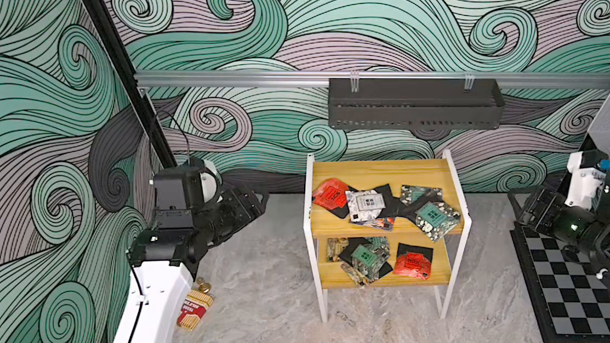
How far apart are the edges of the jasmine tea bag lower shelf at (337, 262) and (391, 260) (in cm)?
11.9
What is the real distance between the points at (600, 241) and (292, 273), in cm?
73.0
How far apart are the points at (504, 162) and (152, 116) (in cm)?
99.8
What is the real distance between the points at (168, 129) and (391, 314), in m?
0.79
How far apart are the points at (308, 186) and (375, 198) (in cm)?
12.8
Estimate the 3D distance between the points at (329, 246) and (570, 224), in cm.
49.3
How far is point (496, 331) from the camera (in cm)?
94.9
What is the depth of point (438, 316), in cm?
96.8
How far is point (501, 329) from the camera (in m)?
0.95
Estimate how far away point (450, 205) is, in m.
0.74
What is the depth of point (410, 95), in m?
0.97
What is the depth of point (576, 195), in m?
0.62
